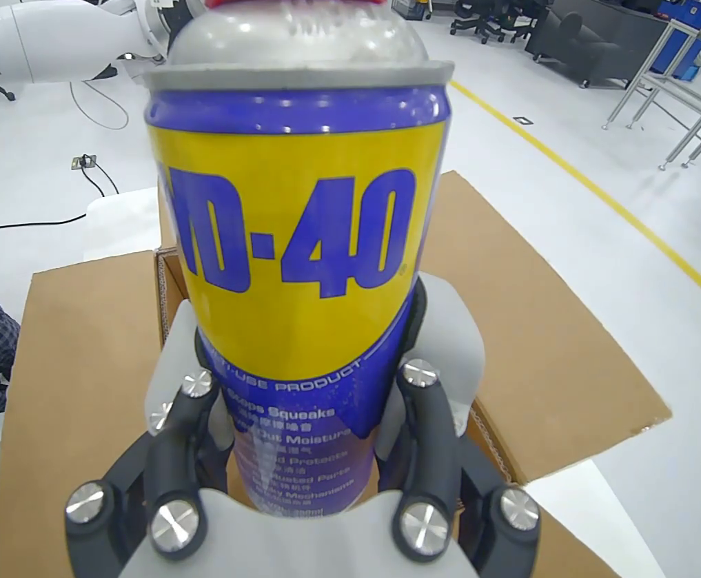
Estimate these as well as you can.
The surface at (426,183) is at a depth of 69 mm.
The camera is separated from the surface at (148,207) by 572 mm.
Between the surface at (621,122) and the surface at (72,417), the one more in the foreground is the surface at (72,417).
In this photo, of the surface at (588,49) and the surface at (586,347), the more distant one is the surface at (588,49).
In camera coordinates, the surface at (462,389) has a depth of 89 mm.
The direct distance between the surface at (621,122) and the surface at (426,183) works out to 3706 mm.
